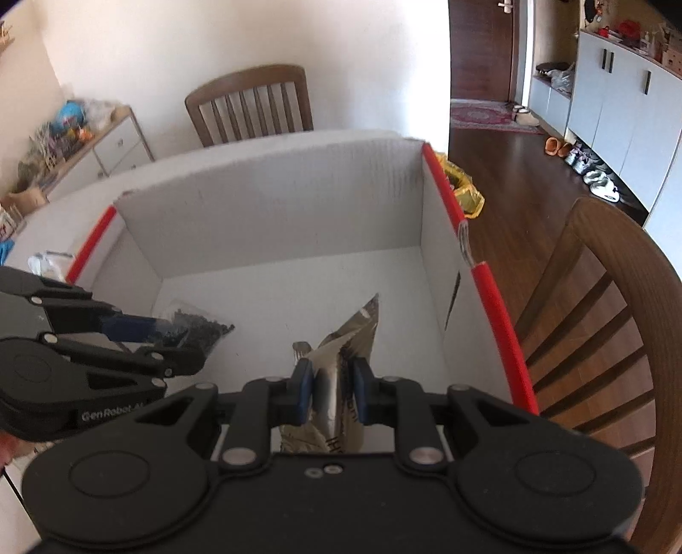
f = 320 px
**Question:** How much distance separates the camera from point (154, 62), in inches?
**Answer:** 33.3 inches

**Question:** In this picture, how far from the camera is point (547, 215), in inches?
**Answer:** 53.8 inches

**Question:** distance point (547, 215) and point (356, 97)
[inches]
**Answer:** 45.1 inches

